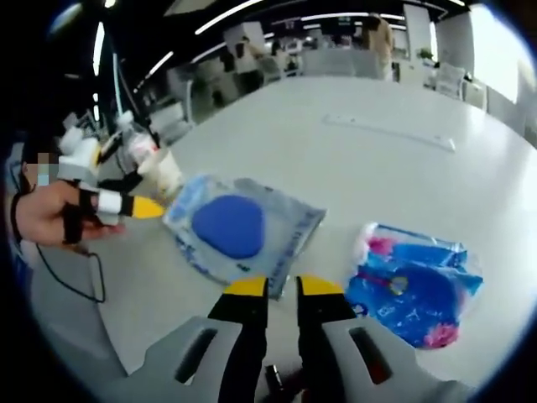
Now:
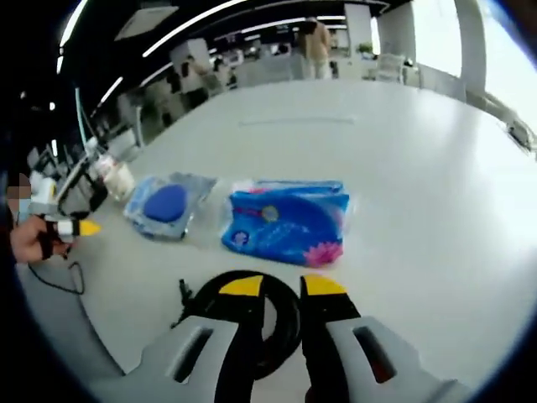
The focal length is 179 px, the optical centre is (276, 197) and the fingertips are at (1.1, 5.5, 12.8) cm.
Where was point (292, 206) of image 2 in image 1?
[422, 277]
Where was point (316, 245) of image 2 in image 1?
[435, 326]
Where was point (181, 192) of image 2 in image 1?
[257, 213]
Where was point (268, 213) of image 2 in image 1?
[397, 284]
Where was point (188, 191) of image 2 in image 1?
[266, 212]
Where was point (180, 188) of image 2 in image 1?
[254, 205]
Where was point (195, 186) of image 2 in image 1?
[279, 209]
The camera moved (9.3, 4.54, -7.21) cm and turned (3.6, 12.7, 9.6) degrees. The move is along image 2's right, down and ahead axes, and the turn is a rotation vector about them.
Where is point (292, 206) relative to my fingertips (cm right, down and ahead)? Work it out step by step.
Same point in image 1: (422, 277)
Lens distortion: too large to triangulate
Depth ~ 18.9 cm
Right of the camera = (x - centre x) * depth / focal length = (292 - 276) * 18.9 / 179 = 1.7 cm
Down from the camera = (y - centre y) * depth / focal length = (206 - 197) * 18.9 / 179 = 1.0 cm
From the fingertips = (right, down, depth) - fingertips = (1.7, 1.0, 18.9) - (1.1, 5.5, 12.8) = (0.6, -4.5, 6.1) cm
Would the fingertips close on that exact spot? no
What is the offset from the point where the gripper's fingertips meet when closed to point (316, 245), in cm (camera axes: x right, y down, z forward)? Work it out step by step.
Same point in image 1: (435, 326)
Lens distortion: too large to triangulate
Depth ~ 16.4 cm
Right of the camera ~ 3.9 cm
Down from the camera ~ 4.6 cm
From the fingertips = (right, down, depth) - fingertips = (3.9, 4.6, 16.4) - (1.1, 5.5, 12.8) = (2.8, -0.9, 3.6) cm
Would the fingertips close on that exact spot? no
